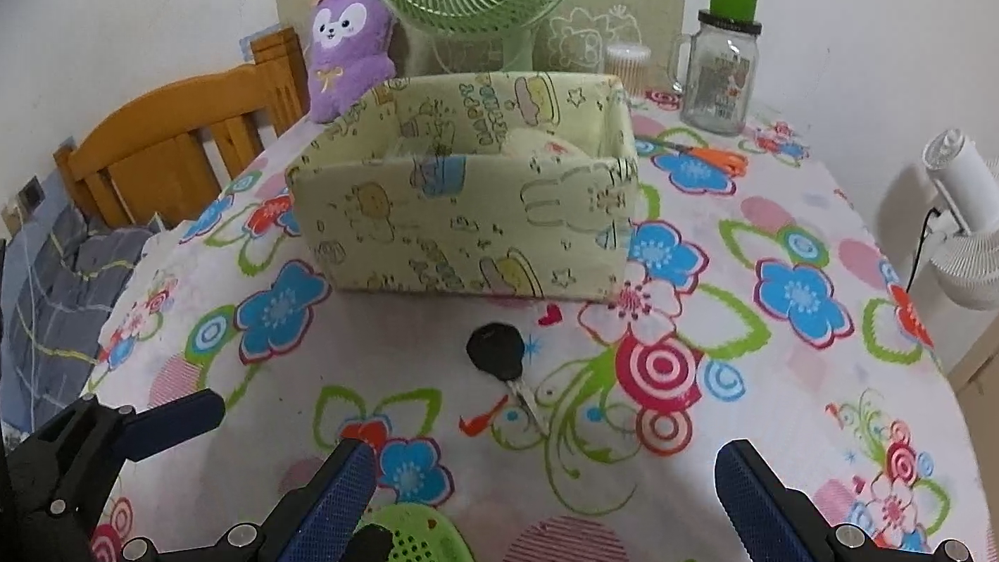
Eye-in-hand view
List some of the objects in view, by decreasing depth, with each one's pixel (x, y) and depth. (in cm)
cotton swab container: [631, 63], 44.1 cm
glass jar: [716, 89], 39.6 cm
yellow fabric storage box: [503, 184], 20.1 cm

